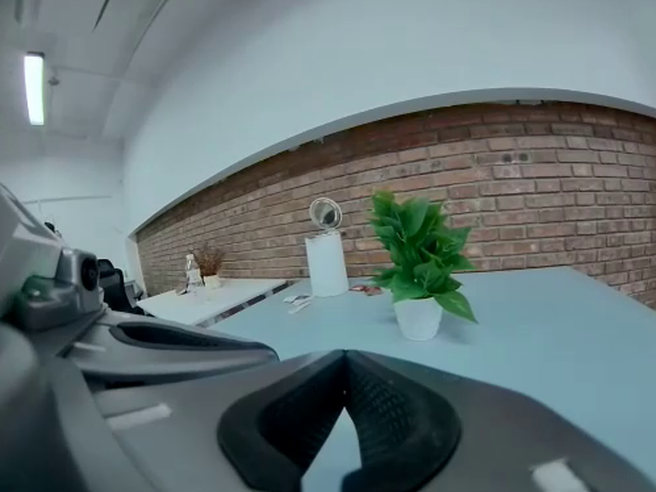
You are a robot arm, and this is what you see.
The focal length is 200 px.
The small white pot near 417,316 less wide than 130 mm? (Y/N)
Y
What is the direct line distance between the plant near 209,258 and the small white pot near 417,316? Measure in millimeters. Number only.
1075
